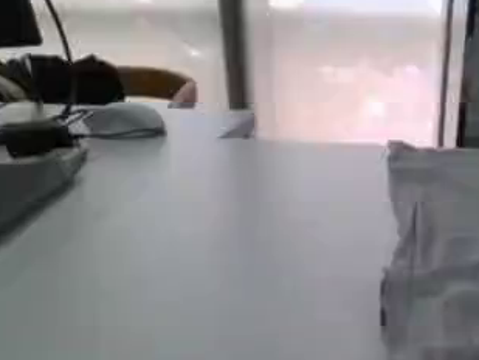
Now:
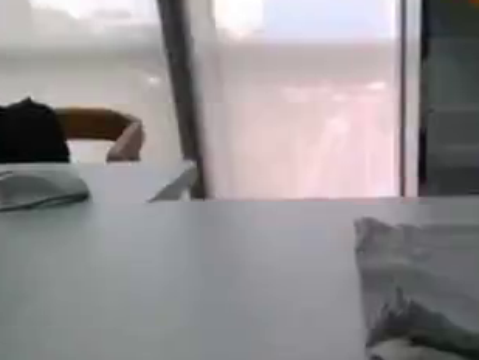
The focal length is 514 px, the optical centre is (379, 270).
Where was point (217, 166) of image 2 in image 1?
[263, 125]
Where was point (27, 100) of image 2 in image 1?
[90, 56]
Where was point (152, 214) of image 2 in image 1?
[220, 150]
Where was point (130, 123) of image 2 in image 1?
[185, 83]
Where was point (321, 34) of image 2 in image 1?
[370, 6]
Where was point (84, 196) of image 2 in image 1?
[160, 131]
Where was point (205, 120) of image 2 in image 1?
[253, 84]
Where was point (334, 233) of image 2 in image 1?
[383, 170]
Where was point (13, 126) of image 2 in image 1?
[78, 79]
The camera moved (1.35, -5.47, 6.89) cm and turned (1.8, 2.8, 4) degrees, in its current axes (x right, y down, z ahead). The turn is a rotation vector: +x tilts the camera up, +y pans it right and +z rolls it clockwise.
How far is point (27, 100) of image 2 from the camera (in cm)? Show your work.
Same point in image 1: (90, 56)
Lens distortion: too large to triangulate
Depth ≈ 146.2 cm
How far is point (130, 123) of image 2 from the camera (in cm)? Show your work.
Same point in image 1: (185, 83)
Lens distortion: small
Corrected for the turn = (185, 83) rotated by (-1.8, -2.8, -4) degrees = (146, 112)
Shift in x = 146 - 130 = 16 px
Pixels from centre = 146 - 379 = -233 px
Depth = (focal length * move right - pixels from centre * move ahead) / shift = (514 * 1.35 - (-233) * 6.89) / 16 = (693.9 - (-1605.37)) / 16 = 2299.27 / 16 = 143.7 cm
